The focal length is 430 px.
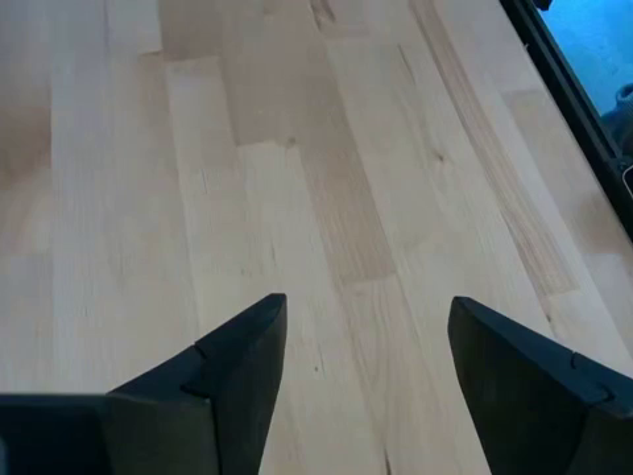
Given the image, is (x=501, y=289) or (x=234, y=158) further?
(x=234, y=158)

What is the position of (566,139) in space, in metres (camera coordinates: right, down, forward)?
(0.215, -0.085, 0.359)

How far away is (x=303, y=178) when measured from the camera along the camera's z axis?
0.334 meters

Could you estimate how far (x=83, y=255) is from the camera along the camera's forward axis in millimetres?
306

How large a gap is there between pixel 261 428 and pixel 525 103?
38.3cm

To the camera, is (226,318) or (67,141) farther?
(67,141)

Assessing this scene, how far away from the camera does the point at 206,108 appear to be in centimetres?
35.8

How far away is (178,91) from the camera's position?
0.364m

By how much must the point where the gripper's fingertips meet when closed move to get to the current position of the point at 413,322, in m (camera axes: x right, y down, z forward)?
(0.053, 0.039, 0.184)

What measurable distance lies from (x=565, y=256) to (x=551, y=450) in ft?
0.973

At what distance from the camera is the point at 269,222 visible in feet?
1.048

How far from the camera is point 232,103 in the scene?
1.184 ft

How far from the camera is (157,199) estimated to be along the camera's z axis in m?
0.324

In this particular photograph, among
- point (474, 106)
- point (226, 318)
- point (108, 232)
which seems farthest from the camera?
point (474, 106)

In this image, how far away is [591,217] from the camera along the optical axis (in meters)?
0.330

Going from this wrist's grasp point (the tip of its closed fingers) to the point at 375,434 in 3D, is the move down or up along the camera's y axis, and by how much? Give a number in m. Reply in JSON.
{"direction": "down", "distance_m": 0.104}

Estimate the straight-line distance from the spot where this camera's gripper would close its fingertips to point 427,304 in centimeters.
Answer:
20.2

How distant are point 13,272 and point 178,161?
137 mm

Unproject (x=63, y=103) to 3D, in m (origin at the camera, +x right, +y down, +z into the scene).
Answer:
(-0.207, -0.110, 0.355)

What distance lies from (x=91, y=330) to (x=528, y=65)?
16.70 inches

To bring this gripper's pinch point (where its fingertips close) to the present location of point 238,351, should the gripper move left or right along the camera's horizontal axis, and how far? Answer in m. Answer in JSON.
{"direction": "left", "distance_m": 0.027}

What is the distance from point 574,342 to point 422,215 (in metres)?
0.139

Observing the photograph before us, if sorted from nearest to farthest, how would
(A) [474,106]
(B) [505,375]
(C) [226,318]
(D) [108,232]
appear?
(B) [505,375]
(C) [226,318]
(D) [108,232]
(A) [474,106]

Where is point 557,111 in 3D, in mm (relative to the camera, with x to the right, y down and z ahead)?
(214, -112, 370)

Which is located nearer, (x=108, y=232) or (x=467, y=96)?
(x=108, y=232)

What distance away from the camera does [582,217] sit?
1.080 ft

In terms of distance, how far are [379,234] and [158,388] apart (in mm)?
267
